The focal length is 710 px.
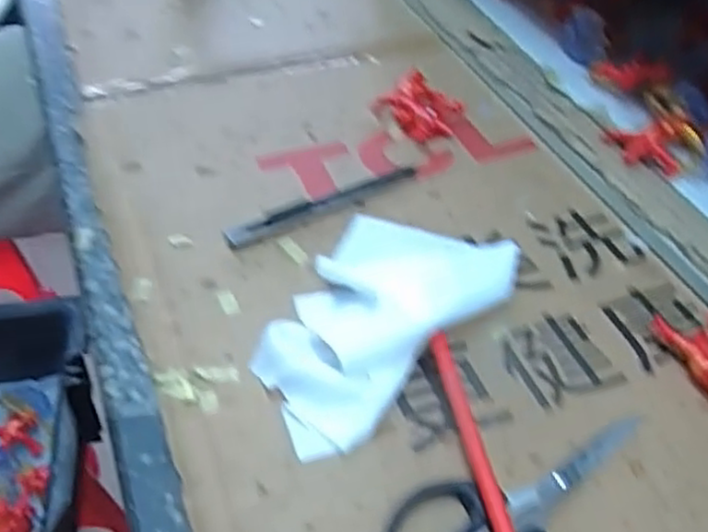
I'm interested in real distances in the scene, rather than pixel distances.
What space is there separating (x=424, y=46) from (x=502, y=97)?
3.85 inches

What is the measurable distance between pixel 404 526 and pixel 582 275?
17.9cm

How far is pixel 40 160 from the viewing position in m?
0.767

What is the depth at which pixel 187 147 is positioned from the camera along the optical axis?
455mm

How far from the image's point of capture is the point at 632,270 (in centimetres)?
38.4

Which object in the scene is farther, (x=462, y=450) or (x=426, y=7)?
(x=426, y=7)

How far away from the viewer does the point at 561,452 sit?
29.5 cm

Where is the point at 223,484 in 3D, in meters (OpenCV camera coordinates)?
(-0.054, 0.090, 0.288)

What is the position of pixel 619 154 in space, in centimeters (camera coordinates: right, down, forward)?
(15.9, -6.6, 42.8)

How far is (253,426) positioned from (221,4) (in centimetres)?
43.3

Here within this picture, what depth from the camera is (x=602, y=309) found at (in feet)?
1.185

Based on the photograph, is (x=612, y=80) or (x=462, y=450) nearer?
(x=462, y=450)

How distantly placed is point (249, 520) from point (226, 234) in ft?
0.547

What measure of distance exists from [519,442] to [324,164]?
0.220 metres

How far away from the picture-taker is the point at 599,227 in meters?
0.410

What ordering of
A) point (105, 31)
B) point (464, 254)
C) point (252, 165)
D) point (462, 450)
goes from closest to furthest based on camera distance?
point (462, 450)
point (464, 254)
point (252, 165)
point (105, 31)

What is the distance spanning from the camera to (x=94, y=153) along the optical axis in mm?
457

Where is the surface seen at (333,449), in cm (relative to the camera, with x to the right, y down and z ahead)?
(-0.9, 7.8, 29.7)

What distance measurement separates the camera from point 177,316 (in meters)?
0.360

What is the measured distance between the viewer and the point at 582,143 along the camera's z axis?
44.5 cm

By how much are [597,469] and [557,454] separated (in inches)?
0.69

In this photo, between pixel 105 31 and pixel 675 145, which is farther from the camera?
pixel 105 31

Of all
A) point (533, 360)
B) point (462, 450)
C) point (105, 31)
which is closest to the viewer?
point (462, 450)
